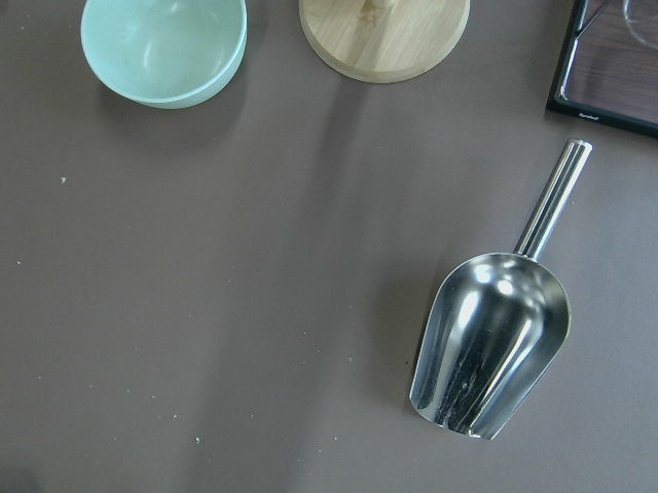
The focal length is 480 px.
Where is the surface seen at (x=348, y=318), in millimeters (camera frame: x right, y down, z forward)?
(15, 61, 393)

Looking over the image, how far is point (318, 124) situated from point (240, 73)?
3.39 inches

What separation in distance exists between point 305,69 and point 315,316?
0.22 meters

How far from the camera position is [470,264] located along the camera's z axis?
352 millimetres

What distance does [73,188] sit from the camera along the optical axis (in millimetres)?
423

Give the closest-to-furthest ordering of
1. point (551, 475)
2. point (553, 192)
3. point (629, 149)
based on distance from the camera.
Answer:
point (553, 192)
point (551, 475)
point (629, 149)

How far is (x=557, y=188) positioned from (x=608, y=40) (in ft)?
0.52

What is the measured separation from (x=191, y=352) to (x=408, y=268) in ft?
0.64

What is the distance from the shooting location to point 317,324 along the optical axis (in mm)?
395

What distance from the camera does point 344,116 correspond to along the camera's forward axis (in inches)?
16.33

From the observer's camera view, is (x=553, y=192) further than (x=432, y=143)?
No

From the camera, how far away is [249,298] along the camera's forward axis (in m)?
0.40

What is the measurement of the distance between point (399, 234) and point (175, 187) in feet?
0.65

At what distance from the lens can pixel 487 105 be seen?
408mm

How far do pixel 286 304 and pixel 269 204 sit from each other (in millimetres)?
87

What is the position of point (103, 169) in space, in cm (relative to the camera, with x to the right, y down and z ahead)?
(-20.2, -6.7, 42.3)

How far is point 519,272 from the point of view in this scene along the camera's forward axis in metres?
0.35

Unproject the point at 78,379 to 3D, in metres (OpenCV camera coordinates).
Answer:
(-0.213, 0.114, 0.401)

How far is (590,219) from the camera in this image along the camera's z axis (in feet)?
1.28

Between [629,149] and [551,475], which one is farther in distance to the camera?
[629,149]

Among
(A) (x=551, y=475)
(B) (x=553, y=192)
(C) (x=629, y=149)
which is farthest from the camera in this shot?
(C) (x=629, y=149)

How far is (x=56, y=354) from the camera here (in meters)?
0.41

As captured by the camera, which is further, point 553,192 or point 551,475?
point 551,475
